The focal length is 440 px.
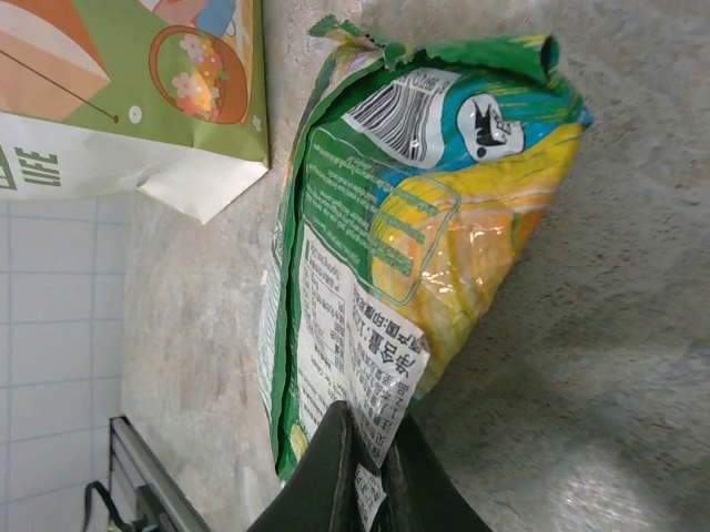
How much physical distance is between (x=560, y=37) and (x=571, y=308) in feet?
0.211

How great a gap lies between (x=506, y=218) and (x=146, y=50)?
0.585 ft

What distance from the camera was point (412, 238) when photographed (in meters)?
0.072

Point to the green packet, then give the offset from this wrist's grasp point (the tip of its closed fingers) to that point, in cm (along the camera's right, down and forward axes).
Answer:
[422,222], offset (0.8, -4.2, -2.4)

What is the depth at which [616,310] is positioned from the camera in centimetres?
9.1

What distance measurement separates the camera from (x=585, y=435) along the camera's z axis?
95mm

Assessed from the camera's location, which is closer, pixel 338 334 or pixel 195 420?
pixel 338 334

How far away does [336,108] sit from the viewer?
0.323ft

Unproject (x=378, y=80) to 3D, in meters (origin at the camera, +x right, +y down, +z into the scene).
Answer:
(0.004, -0.039, 0.092)

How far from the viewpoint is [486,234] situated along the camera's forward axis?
6.7cm

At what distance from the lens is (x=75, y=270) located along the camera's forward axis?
583mm

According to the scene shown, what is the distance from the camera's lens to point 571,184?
99 mm

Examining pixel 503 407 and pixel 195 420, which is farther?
pixel 195 420

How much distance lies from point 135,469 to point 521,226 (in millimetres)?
549

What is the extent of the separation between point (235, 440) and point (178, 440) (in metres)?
0.125

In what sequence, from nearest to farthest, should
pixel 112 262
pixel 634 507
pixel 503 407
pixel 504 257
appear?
pixel 504 257 → pixel 634 507 → pixel 503 407 → pixel 112 262

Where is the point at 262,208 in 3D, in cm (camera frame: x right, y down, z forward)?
(-5.1, -3.1, 23.0)

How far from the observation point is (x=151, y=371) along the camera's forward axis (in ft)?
1.396
